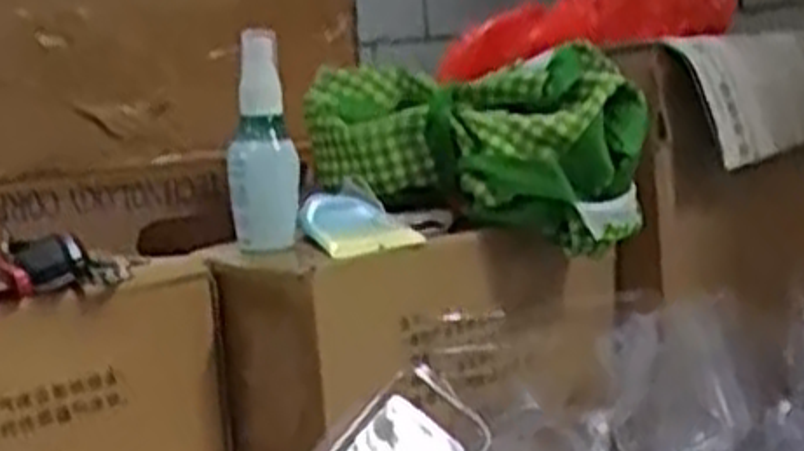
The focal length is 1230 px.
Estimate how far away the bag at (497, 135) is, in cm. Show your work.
Opposite edges: (307, 133), (648, 133)
Actual size ~ 20.8 cm
Apparent size = 648 - 307 = 341 px
Distance = focal length * actual size / apparent size = 1230 * 20.8 / 341 = 75.0 cm
